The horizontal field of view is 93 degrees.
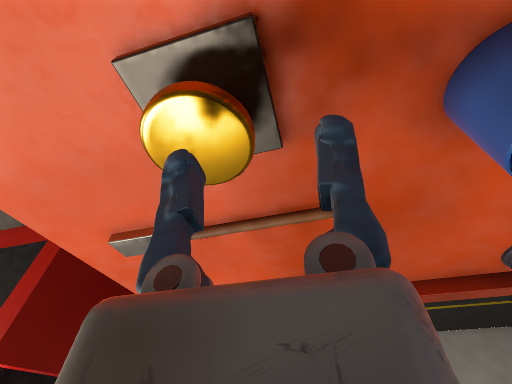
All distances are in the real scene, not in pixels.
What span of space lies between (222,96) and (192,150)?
4.5 cm

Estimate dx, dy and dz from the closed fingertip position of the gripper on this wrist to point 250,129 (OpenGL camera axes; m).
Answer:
(-0.004, 0.022, -0.039)

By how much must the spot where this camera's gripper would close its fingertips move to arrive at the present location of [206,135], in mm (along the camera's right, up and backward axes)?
(-33, 18, -41)

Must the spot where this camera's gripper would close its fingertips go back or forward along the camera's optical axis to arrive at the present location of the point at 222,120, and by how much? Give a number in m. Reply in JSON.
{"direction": "forward", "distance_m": 0.033}

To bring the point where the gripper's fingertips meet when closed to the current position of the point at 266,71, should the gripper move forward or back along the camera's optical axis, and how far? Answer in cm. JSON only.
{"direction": "forward", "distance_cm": 6.4}

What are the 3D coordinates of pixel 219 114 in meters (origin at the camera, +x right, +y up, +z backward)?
(-0.023, 0.049, -0.151)

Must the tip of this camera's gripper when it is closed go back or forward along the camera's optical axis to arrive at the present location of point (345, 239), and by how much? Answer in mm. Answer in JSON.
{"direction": "back", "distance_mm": 54}

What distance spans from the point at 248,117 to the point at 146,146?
0.243ft

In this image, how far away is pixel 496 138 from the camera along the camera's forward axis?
0.161 m

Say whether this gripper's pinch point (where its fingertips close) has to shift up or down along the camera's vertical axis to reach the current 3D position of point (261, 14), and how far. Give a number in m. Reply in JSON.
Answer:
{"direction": "up", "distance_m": 0.103}

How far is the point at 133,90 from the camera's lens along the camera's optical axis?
19.2 centimetres

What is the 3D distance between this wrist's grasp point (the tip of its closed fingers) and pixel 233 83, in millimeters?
95

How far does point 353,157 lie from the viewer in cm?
9.1

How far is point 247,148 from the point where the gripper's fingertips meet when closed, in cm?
5.0

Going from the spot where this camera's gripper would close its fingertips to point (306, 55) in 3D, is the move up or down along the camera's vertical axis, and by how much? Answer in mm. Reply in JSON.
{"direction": "up", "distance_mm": 85}

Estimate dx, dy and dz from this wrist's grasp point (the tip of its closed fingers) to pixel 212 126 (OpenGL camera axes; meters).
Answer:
(-0.028, 0.023, -0.036)

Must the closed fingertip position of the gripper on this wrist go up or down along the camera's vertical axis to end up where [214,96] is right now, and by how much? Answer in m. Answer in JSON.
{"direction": "up", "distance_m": 0.037}

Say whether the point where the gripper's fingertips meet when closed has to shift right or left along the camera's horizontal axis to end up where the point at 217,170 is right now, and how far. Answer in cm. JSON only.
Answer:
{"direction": "left", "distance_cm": 2.9}

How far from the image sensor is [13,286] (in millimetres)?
1372

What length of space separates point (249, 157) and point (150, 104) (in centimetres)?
7.2
